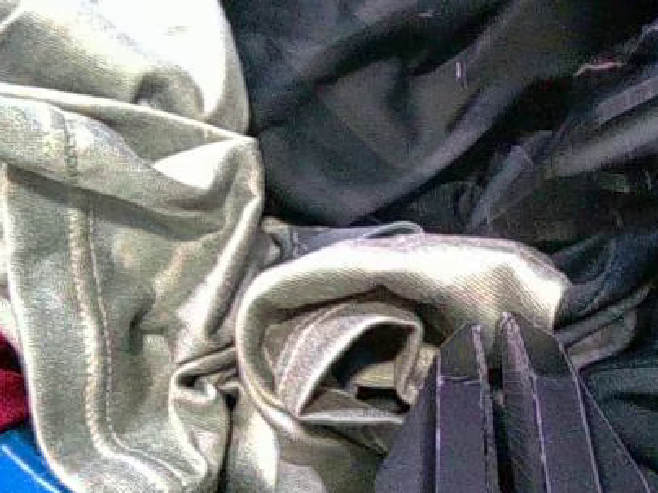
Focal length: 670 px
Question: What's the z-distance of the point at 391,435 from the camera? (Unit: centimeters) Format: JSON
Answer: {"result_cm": 10.7}

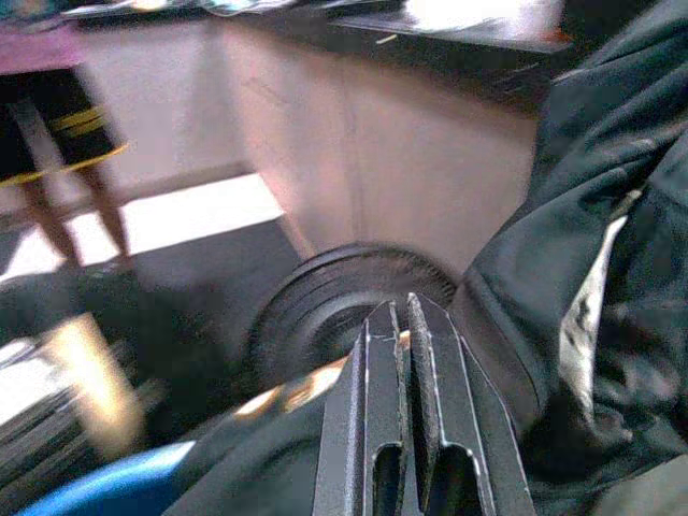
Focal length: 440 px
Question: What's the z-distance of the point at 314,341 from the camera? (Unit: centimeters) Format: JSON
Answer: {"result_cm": 57.9}

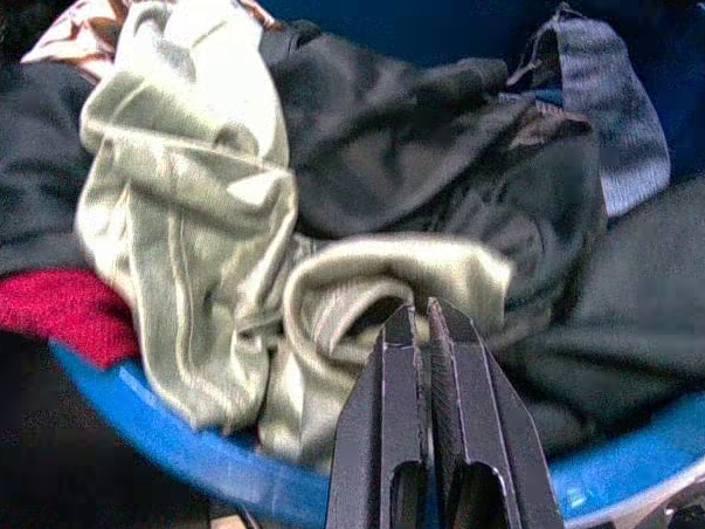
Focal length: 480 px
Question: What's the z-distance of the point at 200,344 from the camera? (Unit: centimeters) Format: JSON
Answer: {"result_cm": 15.9}

